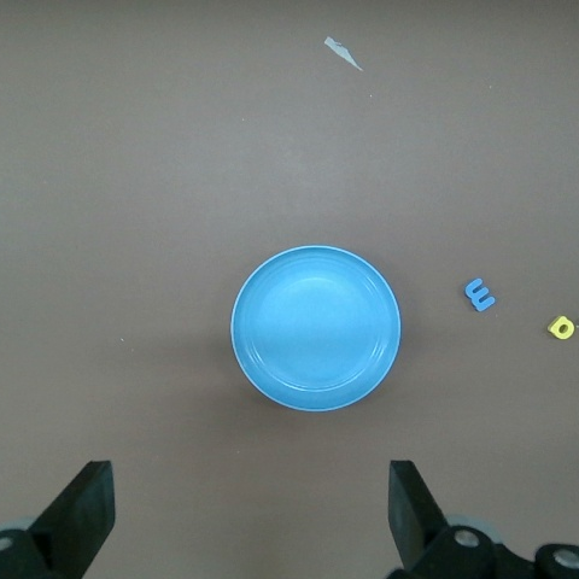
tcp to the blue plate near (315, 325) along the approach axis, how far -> 400 millimeters
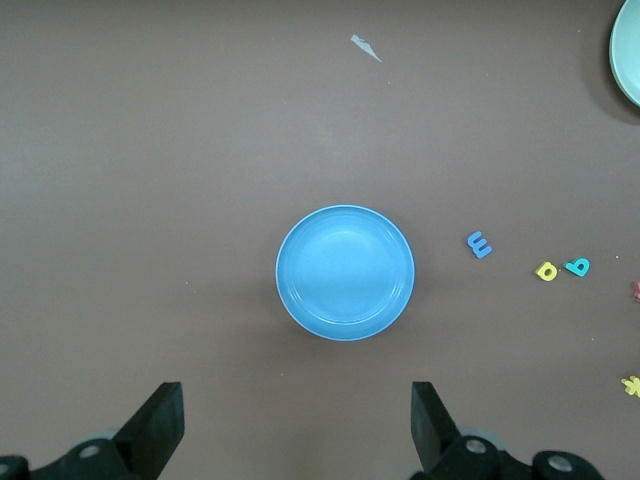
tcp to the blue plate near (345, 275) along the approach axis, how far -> 406 millimeters
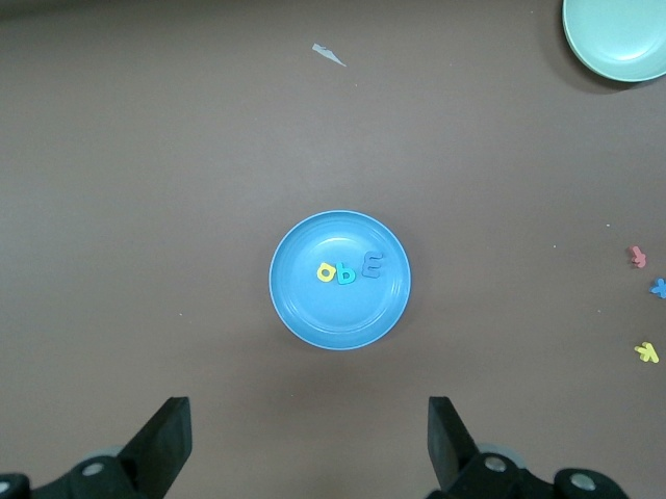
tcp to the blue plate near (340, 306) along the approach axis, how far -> 415 millimeters
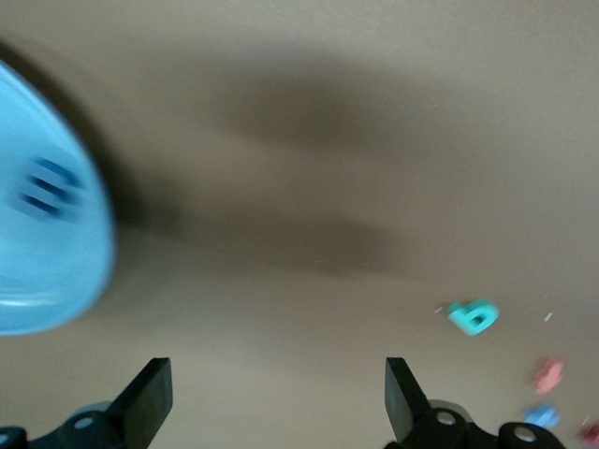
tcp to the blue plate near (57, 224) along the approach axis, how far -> 64 millimeters
